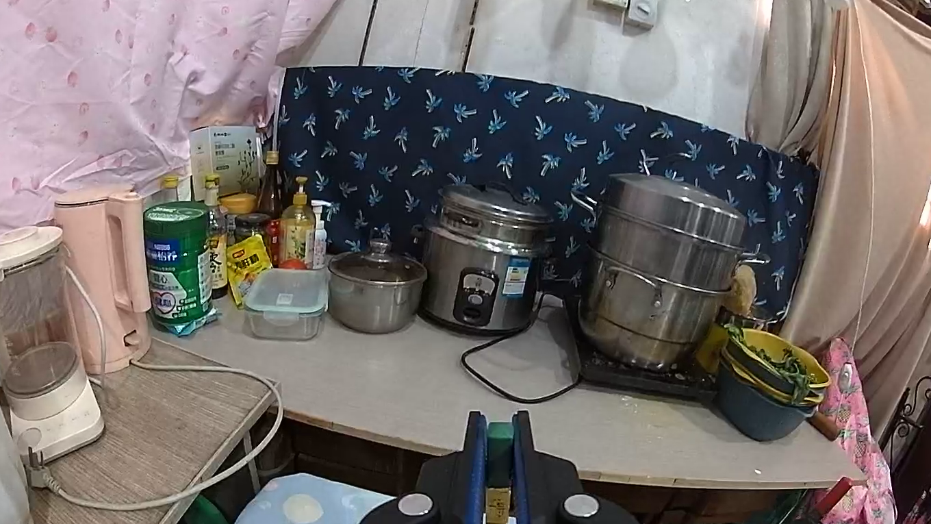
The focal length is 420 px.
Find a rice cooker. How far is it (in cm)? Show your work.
Pixel: (488, 240)
Edge pixels: (424, 255), (542, 262)
Span in the image = √((542 − 424)² + (262 − 255)²) = 118 px
Real span ≈ 22.6 cm
Distance from the camera = focal length × real span / span in the image = 420 × 22.6 / 118 = 80.4 cm
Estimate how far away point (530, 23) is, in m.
0.908
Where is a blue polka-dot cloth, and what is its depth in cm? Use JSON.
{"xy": [313, 503], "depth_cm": 41.5}
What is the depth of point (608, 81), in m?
0.959
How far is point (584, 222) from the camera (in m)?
1.002
